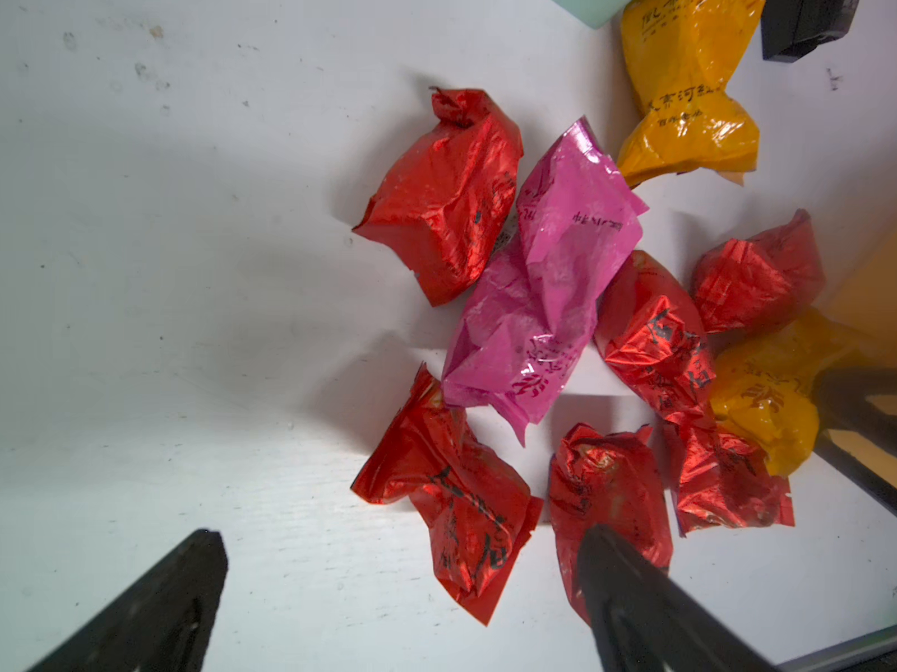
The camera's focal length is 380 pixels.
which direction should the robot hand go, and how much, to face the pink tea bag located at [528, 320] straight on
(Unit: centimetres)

4.7 cm right, 2.6 cm up

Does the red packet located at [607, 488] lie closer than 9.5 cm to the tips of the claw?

no

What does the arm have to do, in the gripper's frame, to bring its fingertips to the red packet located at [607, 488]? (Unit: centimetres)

9.5 cm right, 5.5 cm down, 6.5 cm forward

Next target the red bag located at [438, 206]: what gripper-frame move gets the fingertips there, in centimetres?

1.2 cm right, 6.4 cm up, 8.4 cm forward

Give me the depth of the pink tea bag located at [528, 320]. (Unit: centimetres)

about 14.6 cm

